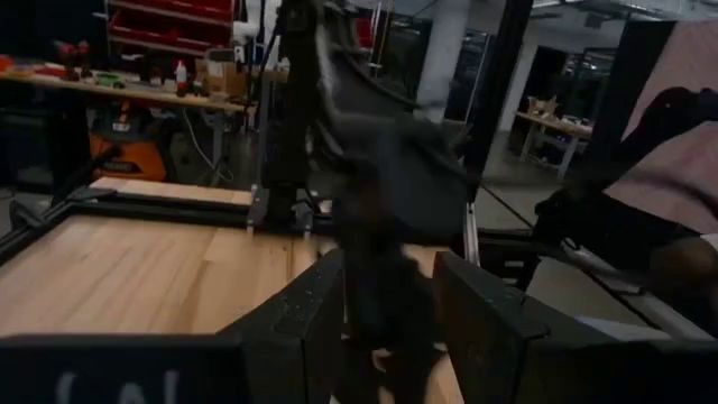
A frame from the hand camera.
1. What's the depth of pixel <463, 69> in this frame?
5.10 meters
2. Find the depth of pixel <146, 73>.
2.99 meters
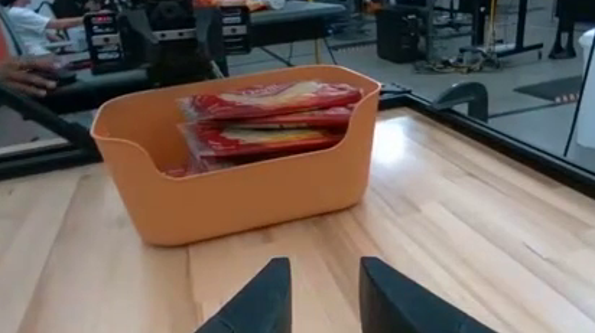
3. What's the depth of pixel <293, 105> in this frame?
0.46 meters
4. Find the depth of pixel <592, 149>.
2.55 meters
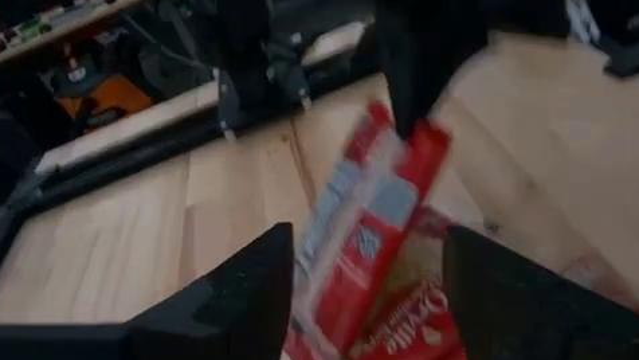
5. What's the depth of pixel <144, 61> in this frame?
3.07 meters
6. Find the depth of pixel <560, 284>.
0.07 meters
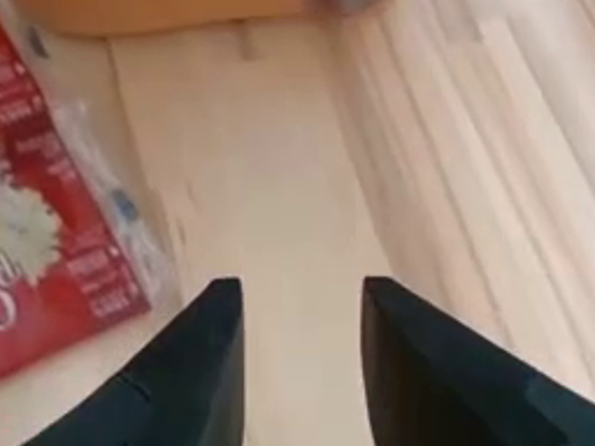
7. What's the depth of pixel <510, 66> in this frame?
0.47 meters
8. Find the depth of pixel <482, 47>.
0.47 meters
